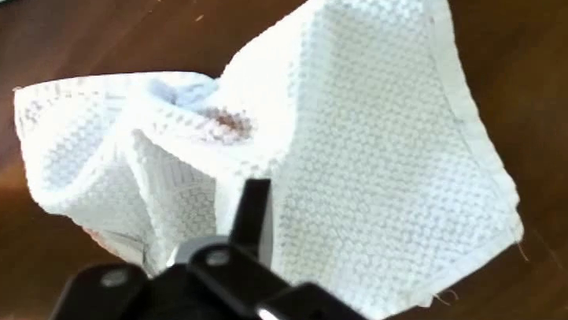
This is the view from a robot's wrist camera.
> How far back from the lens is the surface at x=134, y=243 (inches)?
11.9
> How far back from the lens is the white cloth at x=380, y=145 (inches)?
10.5
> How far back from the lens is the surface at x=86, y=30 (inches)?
12.2
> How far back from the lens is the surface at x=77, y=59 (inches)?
12.3
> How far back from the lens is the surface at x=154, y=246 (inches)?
11.7
